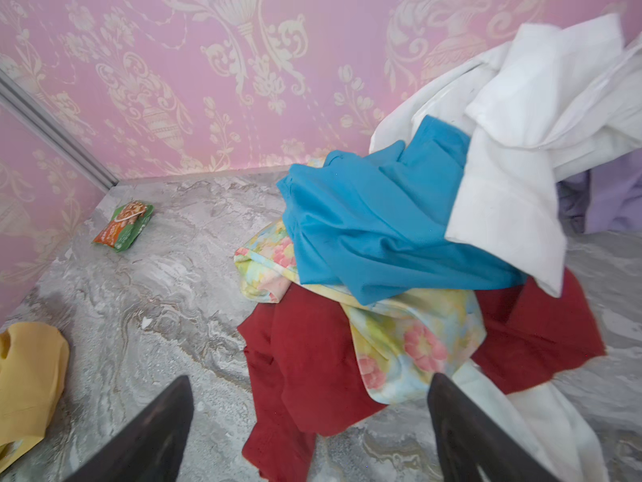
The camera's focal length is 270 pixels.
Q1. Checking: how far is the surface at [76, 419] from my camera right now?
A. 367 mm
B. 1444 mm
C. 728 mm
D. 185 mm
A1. A

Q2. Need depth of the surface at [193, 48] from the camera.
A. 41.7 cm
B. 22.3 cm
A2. A

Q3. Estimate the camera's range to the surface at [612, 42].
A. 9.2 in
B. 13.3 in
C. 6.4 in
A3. A

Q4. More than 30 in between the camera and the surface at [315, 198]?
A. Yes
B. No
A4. B

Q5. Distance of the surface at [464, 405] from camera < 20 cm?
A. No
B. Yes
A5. B

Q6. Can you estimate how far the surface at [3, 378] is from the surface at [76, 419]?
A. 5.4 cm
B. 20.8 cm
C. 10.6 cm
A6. C

